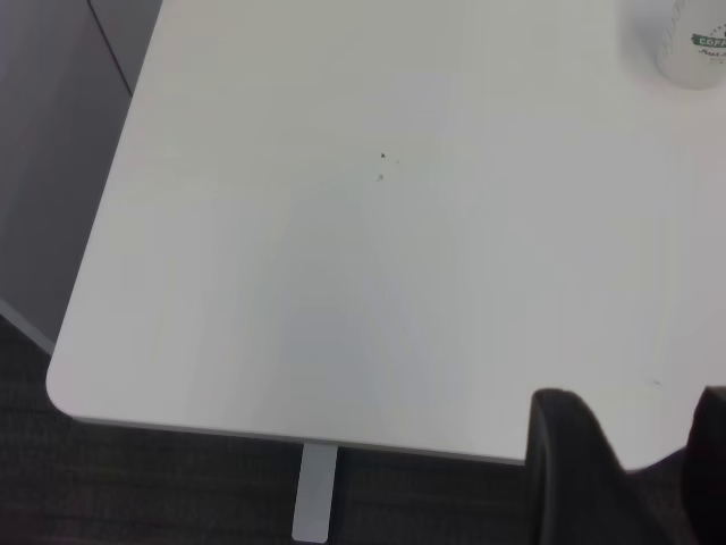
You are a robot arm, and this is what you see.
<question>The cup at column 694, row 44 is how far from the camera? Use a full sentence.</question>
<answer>The cup at column 694, row 44 has a depth from the camera of 54.6cm.</answer>
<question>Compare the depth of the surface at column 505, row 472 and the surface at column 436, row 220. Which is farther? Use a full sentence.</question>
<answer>Between the surface at column 505, row 472 and the surface at column 436, row 220, the more distant from the lens is the surface at column 505, row 472.</answer>
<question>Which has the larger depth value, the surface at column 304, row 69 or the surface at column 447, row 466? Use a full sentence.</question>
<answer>For the surface at column 304, row 69 versus the surface at column 447, row 466, the deeper object is the surface at column 447, row 466.</answer>
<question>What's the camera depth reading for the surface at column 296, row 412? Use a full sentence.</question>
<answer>The camera sees the surface at column 296, row 412 at a depth of 47.8cm.</answer>
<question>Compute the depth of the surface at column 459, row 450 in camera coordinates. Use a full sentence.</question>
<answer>From the lens, the surface at column 459, row 450 is about 46.4cm away.</answer>
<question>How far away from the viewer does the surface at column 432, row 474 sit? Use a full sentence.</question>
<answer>The distance from the camera to the surface at column 432, row 474 is 131.6cm.</answer>
